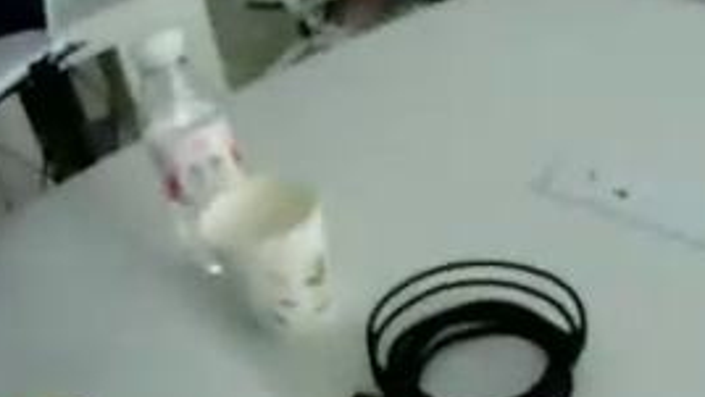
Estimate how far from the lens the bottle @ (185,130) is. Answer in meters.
Approximately 0.327 m.
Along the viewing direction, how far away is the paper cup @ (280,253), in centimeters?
Approximately 28.2 cm.
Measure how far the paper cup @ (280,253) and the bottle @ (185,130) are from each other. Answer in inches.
Approximately 4.3 in.
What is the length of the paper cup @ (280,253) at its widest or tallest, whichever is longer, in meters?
Approximately 0.094 m.
